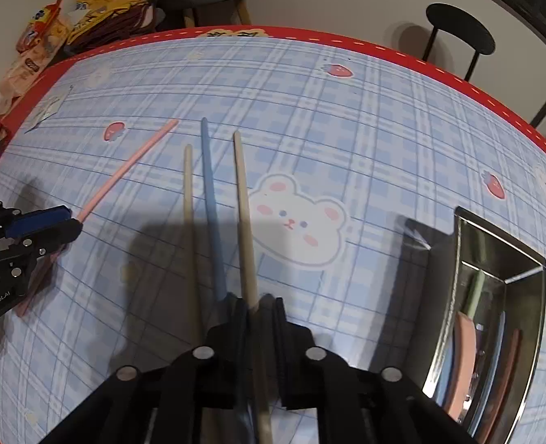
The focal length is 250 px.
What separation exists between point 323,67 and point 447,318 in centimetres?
23.7

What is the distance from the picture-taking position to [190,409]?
4.7cm

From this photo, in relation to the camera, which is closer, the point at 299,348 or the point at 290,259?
the point at 299,348

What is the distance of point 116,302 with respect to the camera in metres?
0.13

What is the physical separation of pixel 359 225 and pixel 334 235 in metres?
0.02

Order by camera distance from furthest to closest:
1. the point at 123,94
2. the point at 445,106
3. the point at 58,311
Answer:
the point at 123,94, the point at 445,106, the point at 58,311

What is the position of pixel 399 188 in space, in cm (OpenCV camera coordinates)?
(8.7, -2.4, 15.6)

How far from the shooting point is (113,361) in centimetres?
11.6

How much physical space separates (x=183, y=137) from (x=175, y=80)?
0.317 ft

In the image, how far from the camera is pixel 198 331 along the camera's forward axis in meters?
0.12

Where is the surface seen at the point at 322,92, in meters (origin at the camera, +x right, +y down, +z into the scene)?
(0.044, -0.115, 0.197)

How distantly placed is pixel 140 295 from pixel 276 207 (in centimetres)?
10.0

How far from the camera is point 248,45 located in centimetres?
24.1

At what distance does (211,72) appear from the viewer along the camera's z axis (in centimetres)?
21.9

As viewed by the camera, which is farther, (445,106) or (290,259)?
(445,106)

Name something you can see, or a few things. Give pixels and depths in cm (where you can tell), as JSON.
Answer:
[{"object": "steel tray", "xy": [520, 320]}, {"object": "blue chopstick", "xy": [210, 198], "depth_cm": 15.7}, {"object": "beige chopstick", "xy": [244, 214], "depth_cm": 15.1}]

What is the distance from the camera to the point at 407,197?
153 mm

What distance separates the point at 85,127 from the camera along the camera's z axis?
206 millimetres
